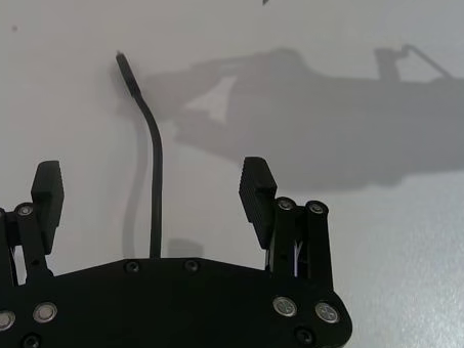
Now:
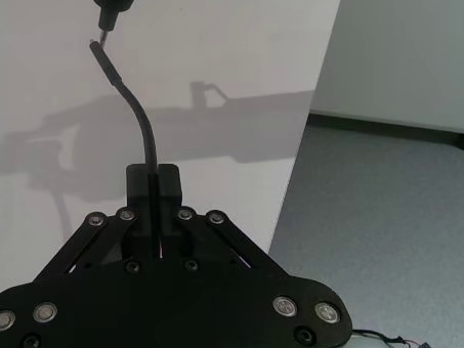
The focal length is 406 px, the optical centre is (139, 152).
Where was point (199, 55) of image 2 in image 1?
[335, 50]
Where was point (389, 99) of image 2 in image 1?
out of view
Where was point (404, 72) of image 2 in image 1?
out of view
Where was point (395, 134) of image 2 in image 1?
out of view
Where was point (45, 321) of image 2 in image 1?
on the gripper
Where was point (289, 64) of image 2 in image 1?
out of view
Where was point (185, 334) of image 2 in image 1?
on the gripper
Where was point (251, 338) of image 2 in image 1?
on the gripper
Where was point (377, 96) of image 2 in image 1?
out of view
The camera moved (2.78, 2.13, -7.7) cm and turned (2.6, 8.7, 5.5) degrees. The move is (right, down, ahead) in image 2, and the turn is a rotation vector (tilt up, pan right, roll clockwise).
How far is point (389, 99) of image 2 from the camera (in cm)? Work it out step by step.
In image 1: out of view, so can't triangulate
Depth by eye ~ 113.1 cm
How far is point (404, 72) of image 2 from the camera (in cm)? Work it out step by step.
In image 1: out of view, so can't triangulate
Depth by eye ~ 105.1 cm
